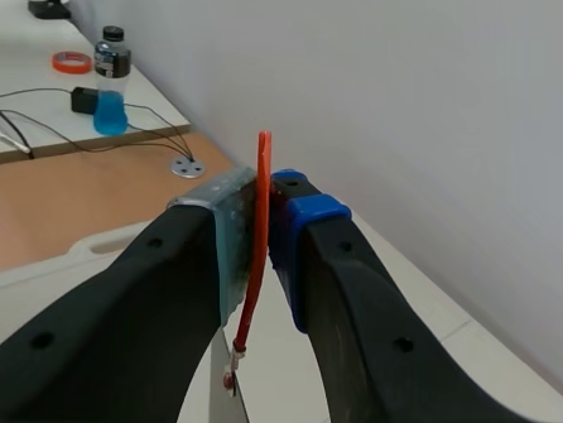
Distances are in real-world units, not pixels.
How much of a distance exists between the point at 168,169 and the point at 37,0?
87.3cm

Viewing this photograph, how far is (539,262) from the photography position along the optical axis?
0.606 meters

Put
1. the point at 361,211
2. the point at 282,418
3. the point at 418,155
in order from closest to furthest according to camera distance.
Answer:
the point at 282,418 → the point at 418,155 → the point at 361,211

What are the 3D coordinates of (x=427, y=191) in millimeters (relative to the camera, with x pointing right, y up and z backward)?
(214, 30, -712)

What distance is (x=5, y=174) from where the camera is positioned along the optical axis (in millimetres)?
908

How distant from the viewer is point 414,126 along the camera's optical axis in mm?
697

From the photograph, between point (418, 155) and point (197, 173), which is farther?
point (197, 173)

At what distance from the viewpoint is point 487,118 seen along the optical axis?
1.990ft

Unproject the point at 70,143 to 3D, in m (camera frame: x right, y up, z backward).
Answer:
(-0.422, 0.137, -1.004)

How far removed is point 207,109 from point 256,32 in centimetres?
25.8

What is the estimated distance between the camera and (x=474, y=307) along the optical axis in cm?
70.0

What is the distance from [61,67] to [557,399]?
4.015 ft

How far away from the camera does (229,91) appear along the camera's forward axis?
1.033 m

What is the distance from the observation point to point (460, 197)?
2.203ft

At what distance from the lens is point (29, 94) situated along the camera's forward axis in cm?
110.7

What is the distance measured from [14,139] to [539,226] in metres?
0.926

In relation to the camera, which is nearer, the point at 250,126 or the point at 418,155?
the point at 418,155

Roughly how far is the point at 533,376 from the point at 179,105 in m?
0.968

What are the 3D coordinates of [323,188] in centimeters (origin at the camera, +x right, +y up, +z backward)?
(7.6, 4.1, -88.3)

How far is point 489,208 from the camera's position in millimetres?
641

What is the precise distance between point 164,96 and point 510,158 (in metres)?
0.909

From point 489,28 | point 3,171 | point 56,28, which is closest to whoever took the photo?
point 489,28

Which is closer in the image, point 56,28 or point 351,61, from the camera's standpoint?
point 351,61
